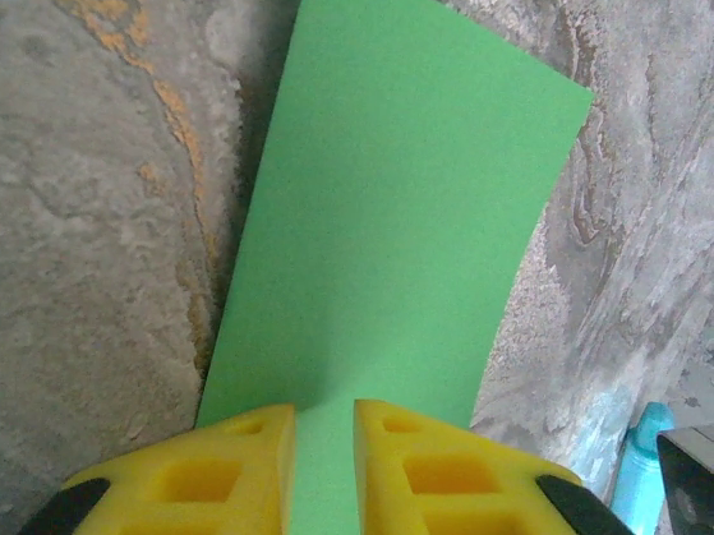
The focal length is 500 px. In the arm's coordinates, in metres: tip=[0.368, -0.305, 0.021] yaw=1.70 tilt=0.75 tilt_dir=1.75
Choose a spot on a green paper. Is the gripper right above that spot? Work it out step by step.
Green paper: at (423, 135)
Spot straight below the gripper: (310, 421)
Offset right in the image ≈ 0.024 m
Offset up in the image ≈ 0.051 m
Image right, in the arm's axes = (cos(yaw), sin(yaw)) = (cos(1.70), sin(1.70)) = (-0.129, 0.992)
Image up, in the arm's axes = (-sin(yaw), cos(yaw)) = (-0.992, -0.129)
Move = offset right × image right + offset up × image up = 0.024 × (-0.129, 0.992) + 0.051 × (-0.992, -0.129) = (-0.054, 0.017) m
New position = tip + move = (0.368, -0.305) + (-0.054, 0.017) = (0.314, -0.288) m
Length of the move = √((-0.054)² + 0.017²) = 0.057 m
Lined up (within 0.02 m)? 0.057 ≥ 0.02, so no
